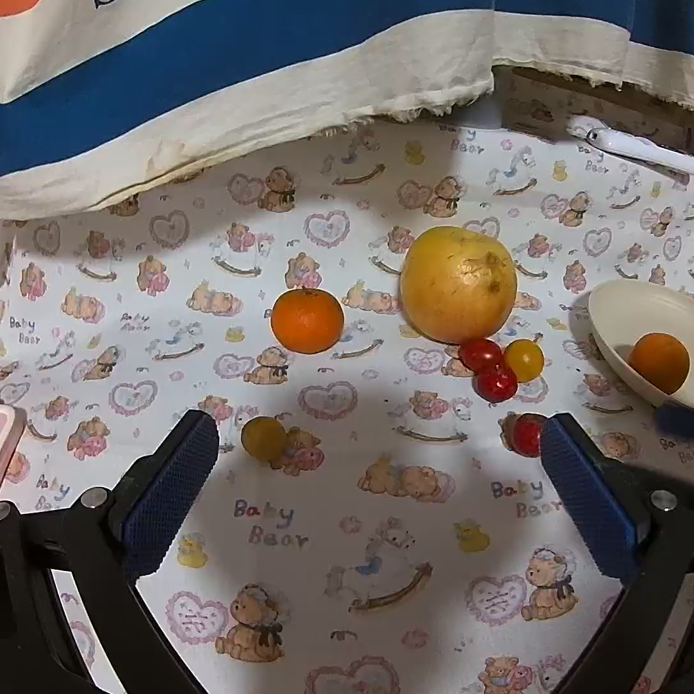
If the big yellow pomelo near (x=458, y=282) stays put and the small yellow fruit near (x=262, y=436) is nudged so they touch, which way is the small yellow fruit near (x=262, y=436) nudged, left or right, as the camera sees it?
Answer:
right
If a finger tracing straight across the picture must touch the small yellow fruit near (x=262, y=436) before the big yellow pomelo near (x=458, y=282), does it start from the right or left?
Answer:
left
